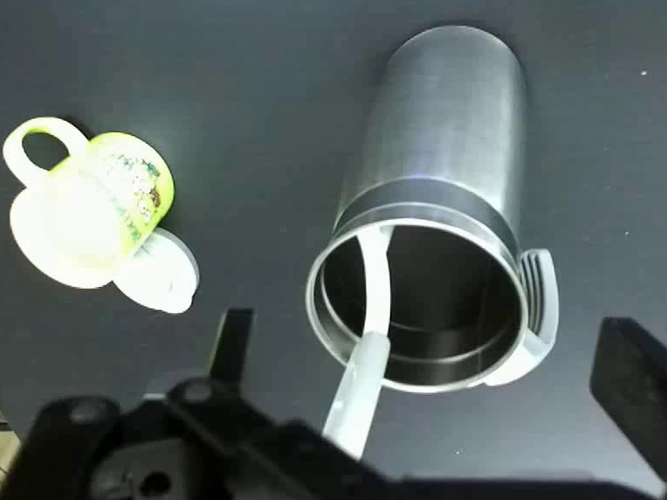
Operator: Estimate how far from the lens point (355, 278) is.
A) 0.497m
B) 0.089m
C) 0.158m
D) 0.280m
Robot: D
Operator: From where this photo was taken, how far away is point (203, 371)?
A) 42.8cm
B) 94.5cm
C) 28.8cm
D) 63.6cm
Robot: D
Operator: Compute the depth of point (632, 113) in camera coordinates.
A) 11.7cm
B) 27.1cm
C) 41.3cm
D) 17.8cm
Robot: C
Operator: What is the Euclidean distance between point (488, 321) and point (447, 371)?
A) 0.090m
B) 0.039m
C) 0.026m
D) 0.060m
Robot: C
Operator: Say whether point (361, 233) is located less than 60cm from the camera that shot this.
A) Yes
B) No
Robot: A
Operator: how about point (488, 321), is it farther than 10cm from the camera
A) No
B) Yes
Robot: B
